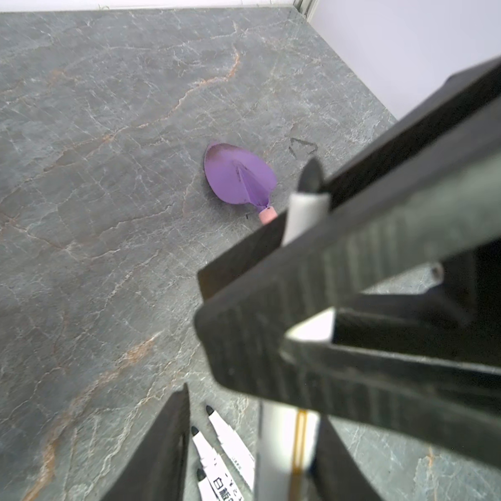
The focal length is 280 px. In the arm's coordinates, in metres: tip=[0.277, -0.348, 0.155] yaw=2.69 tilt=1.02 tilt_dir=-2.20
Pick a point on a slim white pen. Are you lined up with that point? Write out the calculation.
Slim white pen: pixel (234, 447)
Spot straight below the gripper: (179, 418)
Gap right in the picture ≈ -0.006 m, after correcting for the viewing angle (in raw pixels, the point is right of the landing spot)
Gap up in the picture ≈ -0.008 m
Picture right, in the arm's axes = (cos(yaw), sin(yaw)) = (cos(2.69), sin(2.69)) = (-0.900, 0.436)
Picture up, in the arm's axes = (-sin(yaw), cos(yaw)) = (-0.436, -0.900)
Move = gap right × picture right + gap up × picture up = -0.006 × (-0.900, 0.436) + (-0.008) × (-0.436, -0.900) = (0.009, 0.005) m
Goal = tip + move = (0.277, -0.348) + (0.009, 0.005) = (0.286, -0.343) m
Distance to move = √(0.009² + 0.005²) = 0.010 m
Lined up (within 0.02 m)? 0.010 < 0.02, so yes
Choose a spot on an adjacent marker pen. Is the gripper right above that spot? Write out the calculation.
Adjacent marker pen: pixel (203, 451)
Spot straight below the gripper: (179, 418)
Gap right in the picture ≈ 0.018 m
Gap up in the picture ≈ -0.019 m
Picture right, in the arm's axes = (cos(yaw), sin(yaw)) = (cos(2.69), sin(2.69)) = (-0.900, 0.436)
Picture up, in the arm's axes = (-sin(yaw), cos(yaw)) = (-0.436, -0.900)
Move = gap right × picture right + gap up × picture up = 0.018 × (-0.900, 0.436) + (-0.019) × (-0.436, -0.900) = (-0.008, 0.025) m
Goal = tip + move = (0.277, -0.348) + (-0.008, 0.025) = (0.269, -0.323) m
Distance to move = √((-0.008)² + 0.025²) = 0.026 m
Lined up (within 0.02 m)? 0.026 ≥ 0.02, so no
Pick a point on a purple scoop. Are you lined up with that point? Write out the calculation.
Purple scoop: pixel (240, 176)
Spot straight below the gripper: (179, 418)
Gap right in the picture ≈ 0.039 m
Gap up in the picture ≈ 0.204 m
Picture right, in the arm's axes = (cos(yaw), sin(yaw)) = (cos(2.69), sin(2.69)) = (-0.900, 0.436)
Picture up, in the arm's axes = (-sin(yaw), cos(yaw)) = (-0.436, -0.900)
Move = gap right × picture right + gap up × picture up = 0.039 × (-0.900, 0.436) + 0.204 × (-0.436, -0.900) = (-0.124, -0.167) m
Goal = tip + move = (0.277, -0.348) + (-0.124, -0.167) = (0.153, -0.515) m
Distance to move = √((-0.124)² + (-0.167)²) = 0.208 m
Lined up (within 0.02 m)? 0.208 ≥ 0.02, so no
